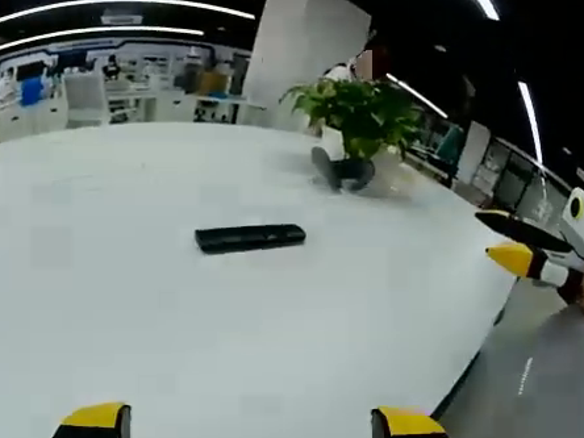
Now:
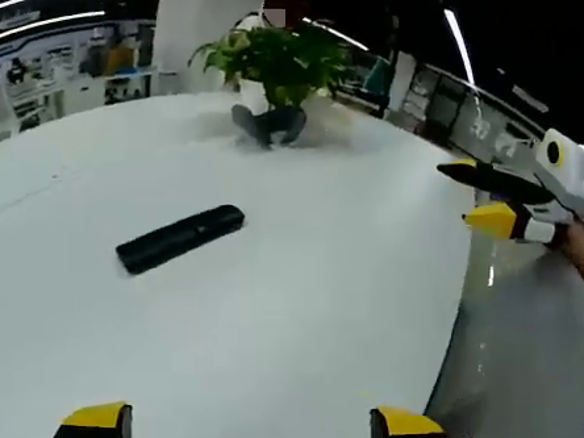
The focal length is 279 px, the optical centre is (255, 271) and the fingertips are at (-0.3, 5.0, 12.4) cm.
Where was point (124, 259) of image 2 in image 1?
[200, 241]
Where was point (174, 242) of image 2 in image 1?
[245, 239]
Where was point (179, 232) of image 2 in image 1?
[250, 233]
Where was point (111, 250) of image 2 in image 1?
[187, 233]
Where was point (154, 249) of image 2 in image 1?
[228, 239]
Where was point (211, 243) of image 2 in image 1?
[275, 250]
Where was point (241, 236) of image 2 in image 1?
[300, 251]
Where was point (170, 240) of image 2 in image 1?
[242, 237]
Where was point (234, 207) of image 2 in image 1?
[299, 227]
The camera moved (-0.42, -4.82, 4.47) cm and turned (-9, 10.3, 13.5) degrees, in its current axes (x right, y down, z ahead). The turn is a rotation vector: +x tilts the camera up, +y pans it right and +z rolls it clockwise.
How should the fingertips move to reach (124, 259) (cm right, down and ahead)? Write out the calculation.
In image 1: (200, 241)
Lens distortion: small
Corrected for the turn = (200, 241) rotated by (9, -10.3, -13.5) degrees = (132, 214)
Disparity in y = 214 - 259 = -45 px
Pixels from centre = 214 - 271 = -57 px
Depth = (focal length * move down - pixels from centre * move ahead) / disparity = (279 * (-4.82) - (-57) * 4.47) / (-45) = (-1344.78 - (-254.79)) / (-45) = -1089.99 / (-45) = 24.2 cm
Right of the camera: about -12.4 cm
Down from the camera: about -1.1 cm
Offset = (right, down, depth) - fingertips = (-12.4, -1.1, 24.2) - (-0.3, 5.0, 12.4) = (-12.1, -6.1, 11.8) cm
Between the fingers? no
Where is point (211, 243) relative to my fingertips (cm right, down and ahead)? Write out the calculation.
In image 1: (275, 250)
Lens distortion: small
Corrected for the turn = (275, 250) rotated by (9, -10.3, -13.5) degrees = (214, 207)
Disparity in y = 207 - 243 = -36 px
Pixels from centre = 207 - 271 = -64 px
Depth = (focal length * move down - pixels from centre * move ahead) / disparity = (279 * (-4.82) - (-64) * 4.47) / (-36) = (-1344.78 - (-286.08)) / (-36) = -1058.7 / (-36) = 29.4 cm
Right of the camera = (x - centre x) * depth / focal length = (211 - 255) * 29.4 / 279 = -4.6 cm
Down from the camera = (y - centre y) * depth / focal length = (243 - 271) * 29.4 / 279 = -3.0 cm
Offset = (right, down, depth) - fingertips = (-4.6, -3.0, 29.4) - (-0.3, 5.0, 12.4) = (-4.3, -8.0, 17.0) cm
Between the fingers? no
